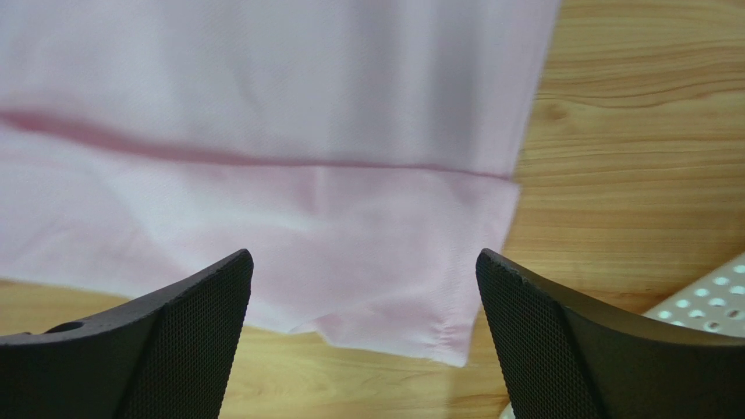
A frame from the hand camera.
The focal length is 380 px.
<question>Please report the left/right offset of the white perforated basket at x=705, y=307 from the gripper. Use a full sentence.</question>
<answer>To be in line with the white perforated basket at x=705, y=307, the fingertips should slide 18.3 centimetres to the right.</answer>
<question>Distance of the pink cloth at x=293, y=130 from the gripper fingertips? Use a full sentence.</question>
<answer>The gap from the gripper tips to the pink cloth at x=293, y=130 is around 9.0 centimetres.</answer>
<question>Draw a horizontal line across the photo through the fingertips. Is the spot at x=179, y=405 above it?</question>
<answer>No.</answer>
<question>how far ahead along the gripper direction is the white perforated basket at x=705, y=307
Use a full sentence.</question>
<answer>In the pointing direction, the distance still to close between the jaws and the white perforated basket at x=705, y=307 is 0.5 centimetres.</answer>
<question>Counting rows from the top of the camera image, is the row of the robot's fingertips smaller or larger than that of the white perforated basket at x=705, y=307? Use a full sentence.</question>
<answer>The row number is smaller for the robot's fingertips.</answer>
